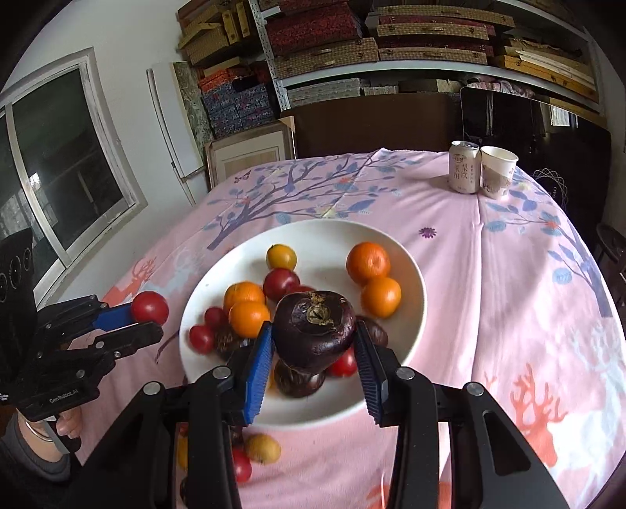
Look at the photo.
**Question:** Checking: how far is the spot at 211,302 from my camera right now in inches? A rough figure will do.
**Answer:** Looks like 11 in.

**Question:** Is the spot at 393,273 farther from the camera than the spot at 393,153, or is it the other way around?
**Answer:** The farther one is the spot at 393,153.

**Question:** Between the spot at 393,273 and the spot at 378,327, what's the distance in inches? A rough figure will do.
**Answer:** I'd say 3 in.

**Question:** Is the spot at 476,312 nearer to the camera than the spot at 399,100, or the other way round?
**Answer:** It looks like the spot at 476,312 is nearer.

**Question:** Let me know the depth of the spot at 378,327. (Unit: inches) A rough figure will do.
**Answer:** It's roughly 7 in from the lens.

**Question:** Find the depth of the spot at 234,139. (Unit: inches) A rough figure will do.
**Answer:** Close to 50 in.

